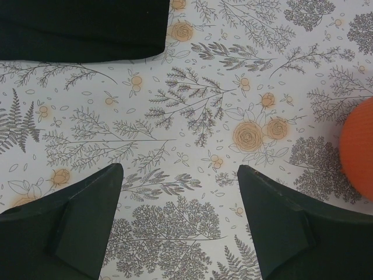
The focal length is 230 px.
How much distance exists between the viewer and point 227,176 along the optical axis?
285mm

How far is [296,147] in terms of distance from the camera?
296 millimetres

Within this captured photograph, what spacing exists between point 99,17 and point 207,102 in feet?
0.539

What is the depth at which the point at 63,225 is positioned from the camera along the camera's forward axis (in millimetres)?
78

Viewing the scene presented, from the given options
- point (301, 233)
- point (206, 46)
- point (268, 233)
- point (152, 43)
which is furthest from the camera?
point (206, 46)

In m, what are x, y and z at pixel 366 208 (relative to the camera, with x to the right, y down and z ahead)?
(0.243, 0.088, 0.297)

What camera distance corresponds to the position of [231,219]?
0.924 ft

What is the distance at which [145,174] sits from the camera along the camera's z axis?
0.277 m

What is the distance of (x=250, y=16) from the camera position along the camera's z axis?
12.02 inches

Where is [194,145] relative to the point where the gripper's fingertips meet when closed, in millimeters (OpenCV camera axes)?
(18, -14, 136)

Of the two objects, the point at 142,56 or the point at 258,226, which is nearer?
the point at 258,226

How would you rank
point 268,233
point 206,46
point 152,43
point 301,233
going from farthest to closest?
point 206,46 > point 152,43 > point 268,233 > point 301,233

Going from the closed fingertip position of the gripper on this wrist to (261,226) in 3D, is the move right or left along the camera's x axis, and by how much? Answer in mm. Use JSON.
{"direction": "right", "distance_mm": 40}

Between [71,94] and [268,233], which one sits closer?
[268,233]

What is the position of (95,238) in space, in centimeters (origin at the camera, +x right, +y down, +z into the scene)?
(-4.1, 4.5, 10.6)

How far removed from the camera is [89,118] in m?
0.277

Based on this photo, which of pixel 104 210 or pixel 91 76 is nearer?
pixel 104 210

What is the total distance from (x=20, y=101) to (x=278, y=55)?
0.332 m

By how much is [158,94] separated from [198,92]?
0.165 ft

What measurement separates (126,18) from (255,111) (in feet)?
0.646

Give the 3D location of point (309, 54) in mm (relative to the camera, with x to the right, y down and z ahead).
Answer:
(174, -120, 308)

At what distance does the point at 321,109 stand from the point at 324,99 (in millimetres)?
15

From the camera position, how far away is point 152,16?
275mm

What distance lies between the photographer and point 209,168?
0.284 meters

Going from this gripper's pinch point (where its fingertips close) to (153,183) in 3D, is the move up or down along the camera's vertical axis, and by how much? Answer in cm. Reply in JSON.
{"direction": "down", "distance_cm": 3.3}

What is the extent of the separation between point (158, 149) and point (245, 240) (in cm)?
15.5

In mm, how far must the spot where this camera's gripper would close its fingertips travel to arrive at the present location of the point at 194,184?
137
